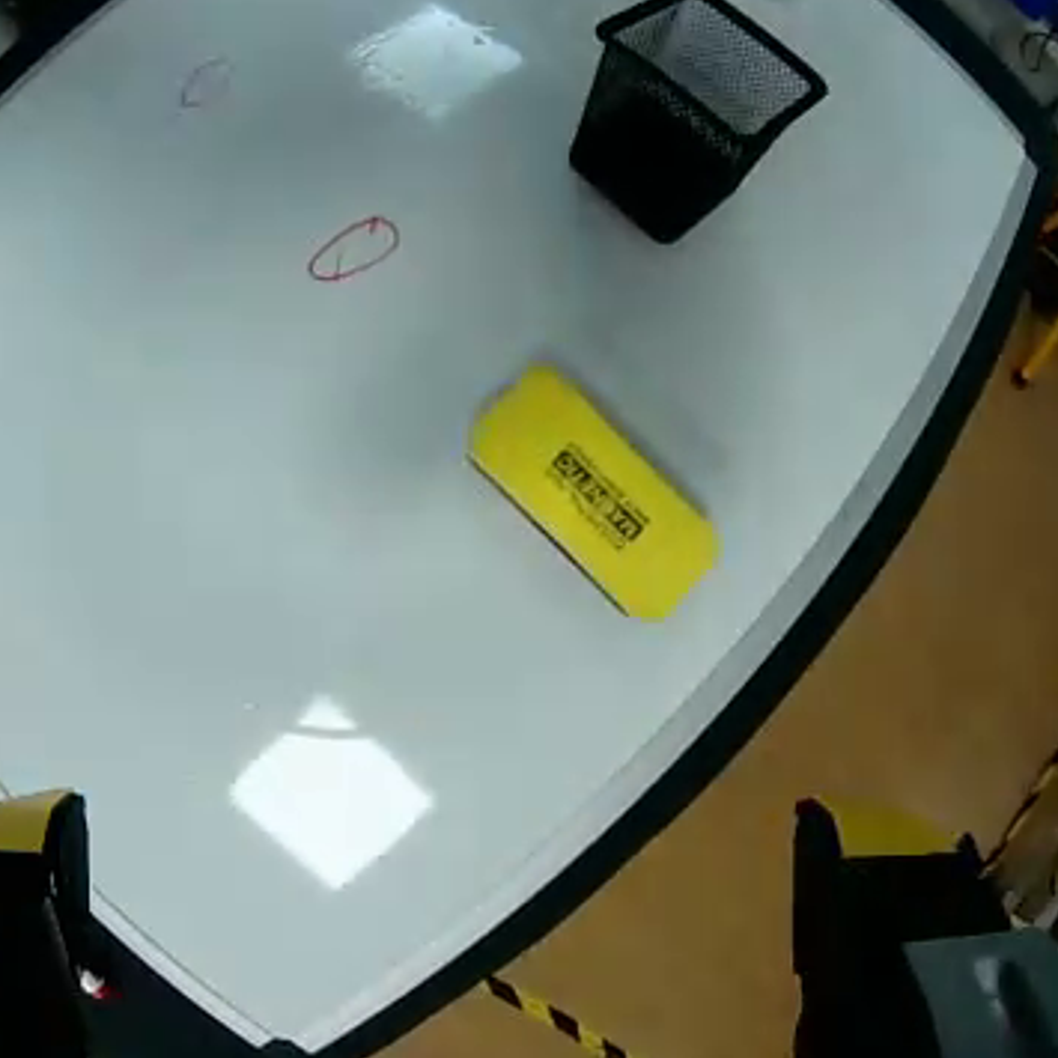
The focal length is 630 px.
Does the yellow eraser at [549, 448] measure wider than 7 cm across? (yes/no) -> No
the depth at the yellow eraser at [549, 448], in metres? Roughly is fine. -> 0.25 m from the camera.
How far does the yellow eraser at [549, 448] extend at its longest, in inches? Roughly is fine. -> 4 in, roughly.
